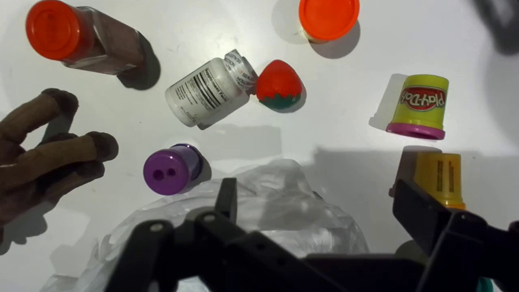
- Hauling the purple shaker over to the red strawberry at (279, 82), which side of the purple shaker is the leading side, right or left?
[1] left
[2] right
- [2] right
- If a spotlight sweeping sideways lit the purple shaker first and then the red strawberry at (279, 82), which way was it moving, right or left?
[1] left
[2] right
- [2] right
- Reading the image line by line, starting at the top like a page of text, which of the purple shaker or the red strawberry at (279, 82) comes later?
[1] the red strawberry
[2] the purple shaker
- [2] the purple shaker
